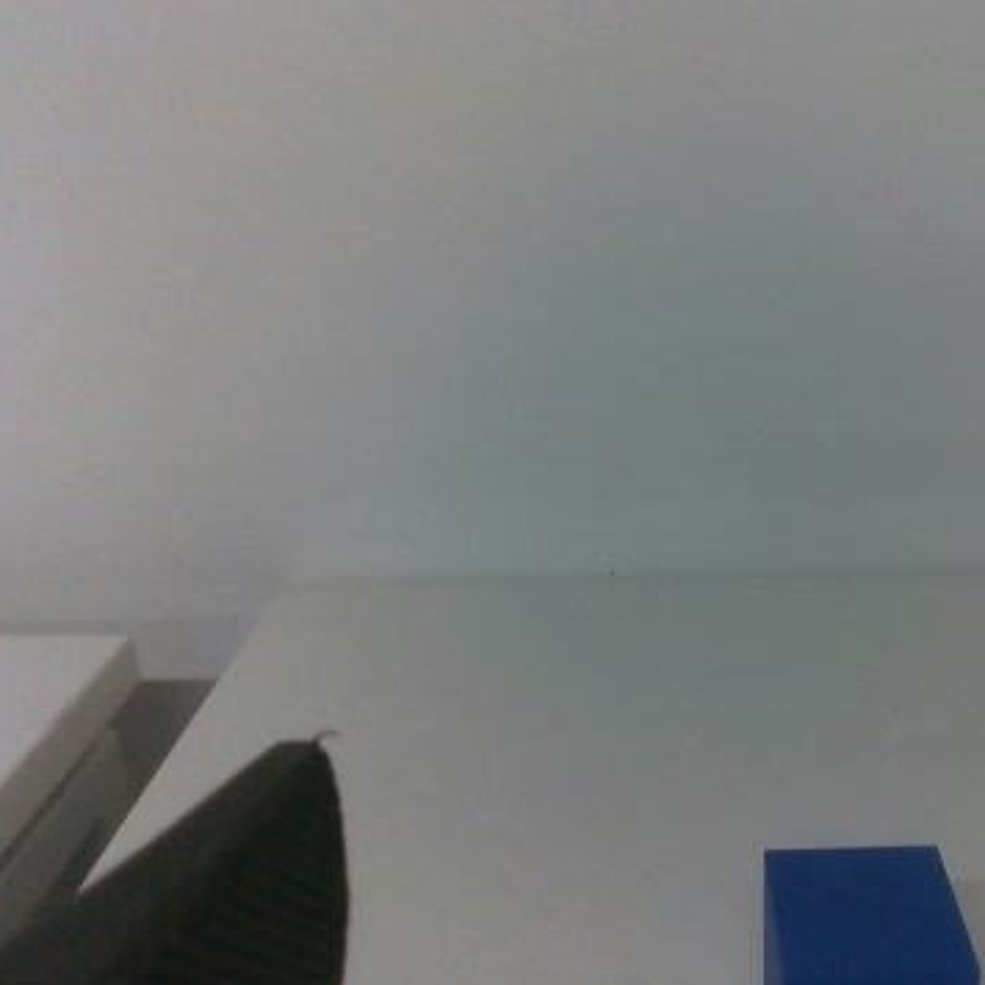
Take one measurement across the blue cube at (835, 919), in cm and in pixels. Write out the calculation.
Real size ≈ 5.3 cm
Edge pixels: (765, 919), (964, 919)
Apparent size = 964 − 765 = 199 px
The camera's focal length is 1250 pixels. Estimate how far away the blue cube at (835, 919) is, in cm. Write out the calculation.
Distance from the camera = focal length × real size / apparent size = 1250 × 5.3 / 199 = 33.3 cm
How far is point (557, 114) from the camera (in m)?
0.569
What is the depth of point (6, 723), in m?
0.530
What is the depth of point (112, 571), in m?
0.658
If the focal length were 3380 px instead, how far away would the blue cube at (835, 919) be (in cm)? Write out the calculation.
Distance from the camera = focal length × real size / apparent size = 3380 × 5.3 / 199 = 90.0 cm
